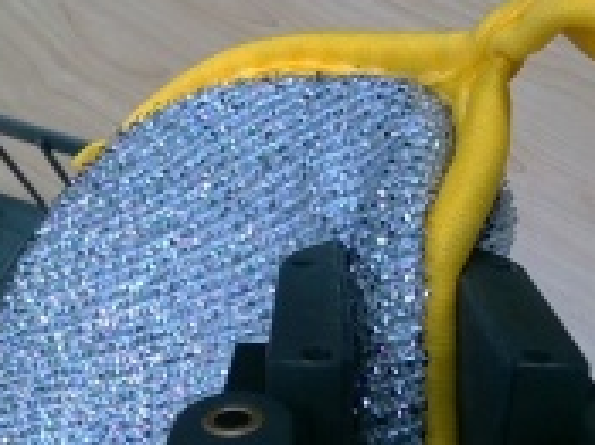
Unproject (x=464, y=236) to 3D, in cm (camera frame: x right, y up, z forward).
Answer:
(2.1, -0.2, 9.3)

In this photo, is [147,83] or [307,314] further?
[147,83]

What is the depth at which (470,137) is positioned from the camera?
9.6 centimetres

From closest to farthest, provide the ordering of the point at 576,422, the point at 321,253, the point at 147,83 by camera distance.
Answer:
the point at 576,422, the point at 321,253, the point at 147,83

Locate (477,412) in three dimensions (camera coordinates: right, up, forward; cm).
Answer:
(2.0, -2.2, 8.1)

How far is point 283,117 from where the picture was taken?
0.10 m

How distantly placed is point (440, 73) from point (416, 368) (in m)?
0.04

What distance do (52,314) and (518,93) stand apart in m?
0.30

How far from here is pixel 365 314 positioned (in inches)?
3.57

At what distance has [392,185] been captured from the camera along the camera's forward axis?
94 mm

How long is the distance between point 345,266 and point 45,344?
5.0 centimetres

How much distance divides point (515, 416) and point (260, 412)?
0.03 metres

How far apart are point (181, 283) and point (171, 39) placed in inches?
13.61

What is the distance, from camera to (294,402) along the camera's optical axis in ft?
0.24

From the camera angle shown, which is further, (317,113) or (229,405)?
(317,113)

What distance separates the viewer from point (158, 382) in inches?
3.91

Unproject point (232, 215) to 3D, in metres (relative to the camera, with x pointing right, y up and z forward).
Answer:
(-0.009, 0.001, 0.102)

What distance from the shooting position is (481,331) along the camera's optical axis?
0.267 feet

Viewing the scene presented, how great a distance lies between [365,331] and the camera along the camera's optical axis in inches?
3.54

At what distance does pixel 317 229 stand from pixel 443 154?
0.02m

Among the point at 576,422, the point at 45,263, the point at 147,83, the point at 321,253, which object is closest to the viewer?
the point at 576,422

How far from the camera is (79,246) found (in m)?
0.11
